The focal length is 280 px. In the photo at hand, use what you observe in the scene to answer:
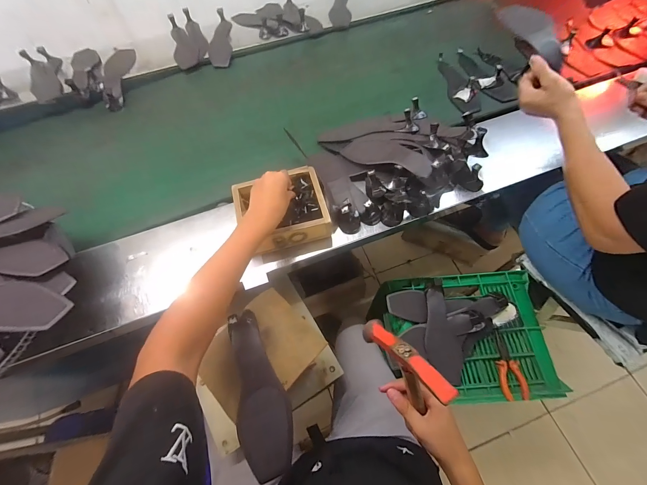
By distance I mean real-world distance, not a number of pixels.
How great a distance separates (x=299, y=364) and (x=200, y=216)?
15.30 inches

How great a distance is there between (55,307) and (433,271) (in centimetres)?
135.7

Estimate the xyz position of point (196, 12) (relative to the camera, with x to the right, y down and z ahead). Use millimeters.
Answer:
(-681, -1226, 1469)

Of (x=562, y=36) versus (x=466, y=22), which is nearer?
(x=562, y=36)

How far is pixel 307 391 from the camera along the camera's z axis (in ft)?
1.872

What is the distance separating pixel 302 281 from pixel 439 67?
0.914 metres

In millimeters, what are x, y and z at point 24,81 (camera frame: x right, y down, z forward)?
(-922, -498, 848)

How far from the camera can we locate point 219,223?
0.607 m

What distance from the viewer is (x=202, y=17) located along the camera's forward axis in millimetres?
1485

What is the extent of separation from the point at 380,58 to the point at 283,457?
104.1 cm

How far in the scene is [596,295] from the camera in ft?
1.952

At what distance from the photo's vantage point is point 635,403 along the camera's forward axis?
3.613 ft

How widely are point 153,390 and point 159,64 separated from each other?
99.6 cm

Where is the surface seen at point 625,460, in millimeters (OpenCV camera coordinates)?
(1116, 805, 1015)

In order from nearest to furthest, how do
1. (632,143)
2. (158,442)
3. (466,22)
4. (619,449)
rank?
(158,442) → (632,143) → (466,22) → (619,449)

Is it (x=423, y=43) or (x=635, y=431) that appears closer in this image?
(x=423, y=43)

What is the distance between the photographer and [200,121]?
2.783 ft

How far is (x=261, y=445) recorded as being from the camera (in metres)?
0.414

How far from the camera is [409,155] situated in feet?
1.931

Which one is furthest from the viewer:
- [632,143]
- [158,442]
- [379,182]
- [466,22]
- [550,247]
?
[466,22]

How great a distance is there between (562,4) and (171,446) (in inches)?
58.37

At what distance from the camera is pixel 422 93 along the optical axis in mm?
770
